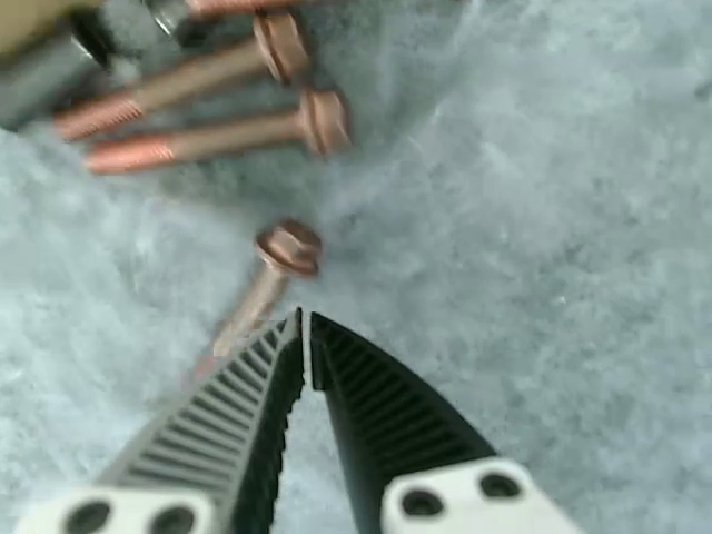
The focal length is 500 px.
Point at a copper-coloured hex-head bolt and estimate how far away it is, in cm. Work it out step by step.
Location: (317, 122)
Opposite edges: (134, 138), (346, 119)
Span in pixels = sqrt((346 - 134)**2 + (138 - 119)**2) = 213 px
True span ~ 6.2 cm
Distance from the camera = focal length * true span / span in pixels = 500 * 6.2 / 213 = 14.6 cm
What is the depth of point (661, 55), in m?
0.129
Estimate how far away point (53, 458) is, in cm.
18.1
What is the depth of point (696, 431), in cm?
15.3
